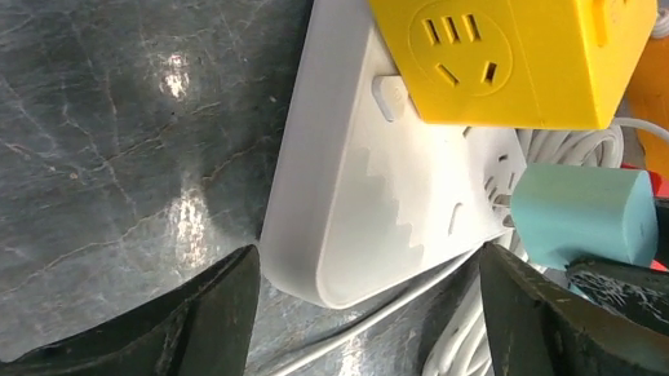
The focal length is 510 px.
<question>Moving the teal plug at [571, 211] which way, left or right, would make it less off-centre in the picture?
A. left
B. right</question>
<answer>A</answer>
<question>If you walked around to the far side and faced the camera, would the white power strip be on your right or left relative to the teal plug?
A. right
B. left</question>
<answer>A</answer>
